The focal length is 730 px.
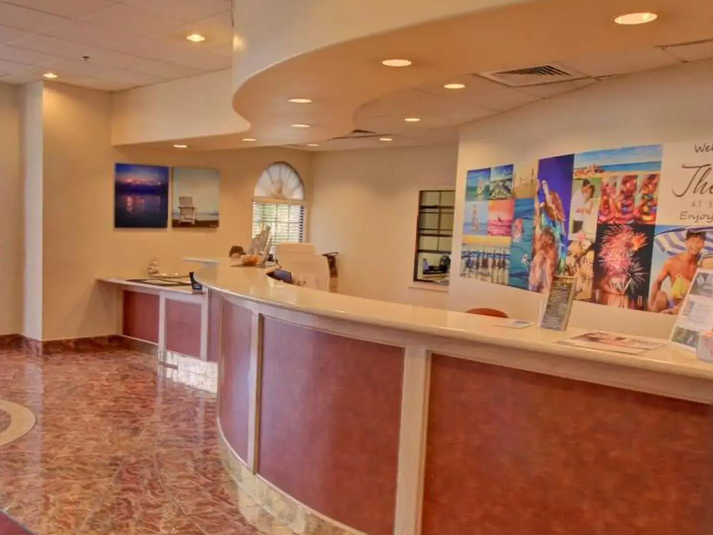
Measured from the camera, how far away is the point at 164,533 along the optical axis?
3.72 meters

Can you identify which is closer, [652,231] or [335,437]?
[335,437]

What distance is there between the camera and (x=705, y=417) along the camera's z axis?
2614 mm

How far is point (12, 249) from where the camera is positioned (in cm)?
853

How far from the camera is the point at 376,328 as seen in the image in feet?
11.2

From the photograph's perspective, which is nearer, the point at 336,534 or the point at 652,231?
the point at 336,534

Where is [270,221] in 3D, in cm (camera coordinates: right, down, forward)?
(-148, -75, 1225)

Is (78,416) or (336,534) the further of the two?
(78,416)

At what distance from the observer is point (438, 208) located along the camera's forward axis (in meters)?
11.2

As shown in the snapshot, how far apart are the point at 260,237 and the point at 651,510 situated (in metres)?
4.96

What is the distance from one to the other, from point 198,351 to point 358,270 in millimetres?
4792

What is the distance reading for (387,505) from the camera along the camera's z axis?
343 centimetres

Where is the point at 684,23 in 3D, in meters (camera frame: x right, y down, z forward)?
(1.41, -1.05, 3.45)

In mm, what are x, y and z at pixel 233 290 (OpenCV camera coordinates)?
(-777, 148, 4515)

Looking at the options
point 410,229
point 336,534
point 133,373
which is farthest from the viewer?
point 410,229

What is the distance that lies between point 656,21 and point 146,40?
4.37m

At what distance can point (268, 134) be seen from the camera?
731cm

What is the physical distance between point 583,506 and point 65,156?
742cm

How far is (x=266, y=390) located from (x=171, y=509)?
0.88m

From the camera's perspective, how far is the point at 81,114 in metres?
8.60

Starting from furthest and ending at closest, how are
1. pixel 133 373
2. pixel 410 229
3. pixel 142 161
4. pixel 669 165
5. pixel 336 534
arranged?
1. pixel 410 229
2. pixel 142 161
3. pixel 133 373
4. pixel 669 165
5. pixel 336 534

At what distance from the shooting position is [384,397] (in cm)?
343

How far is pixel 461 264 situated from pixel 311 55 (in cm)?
549
